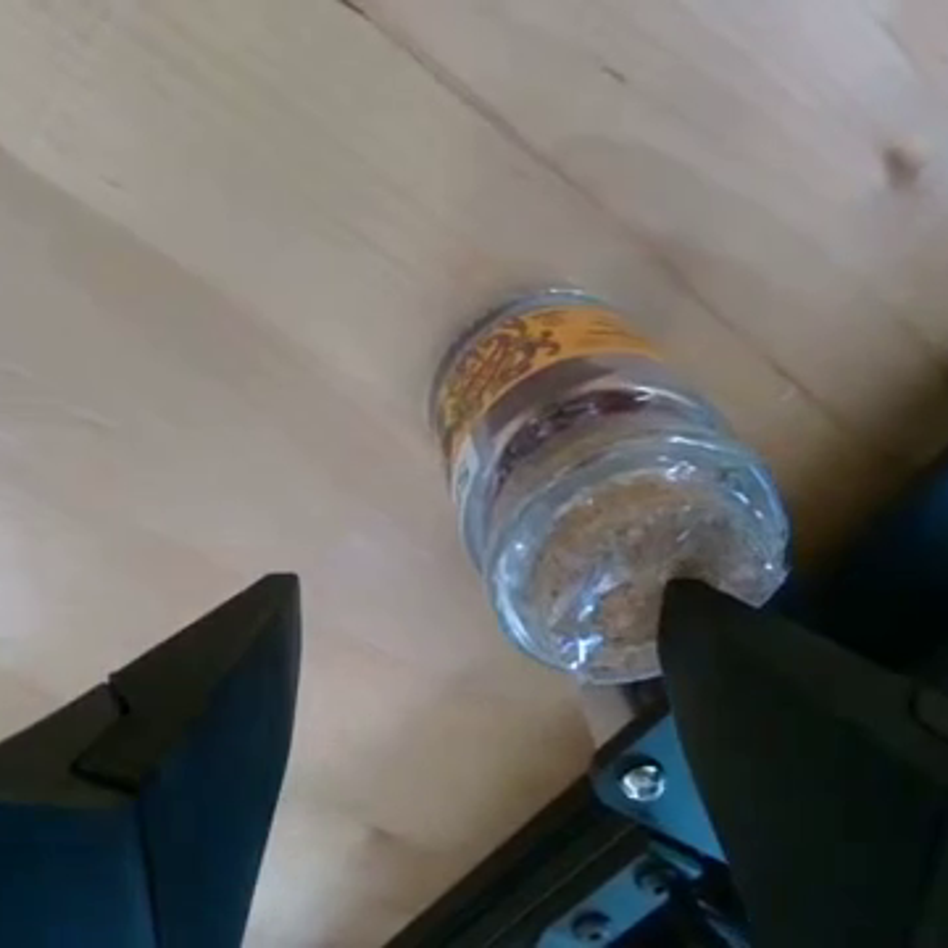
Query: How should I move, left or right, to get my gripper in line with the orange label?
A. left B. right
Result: B. right
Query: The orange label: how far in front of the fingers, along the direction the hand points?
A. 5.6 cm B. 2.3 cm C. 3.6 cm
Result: C. 3.6 cm
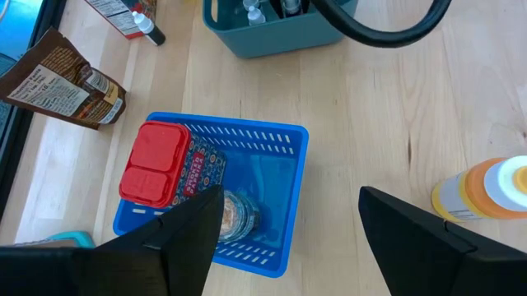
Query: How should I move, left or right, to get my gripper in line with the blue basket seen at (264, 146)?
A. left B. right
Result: A. left
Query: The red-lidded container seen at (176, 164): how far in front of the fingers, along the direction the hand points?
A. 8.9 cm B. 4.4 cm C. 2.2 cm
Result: A. 8.9 cm
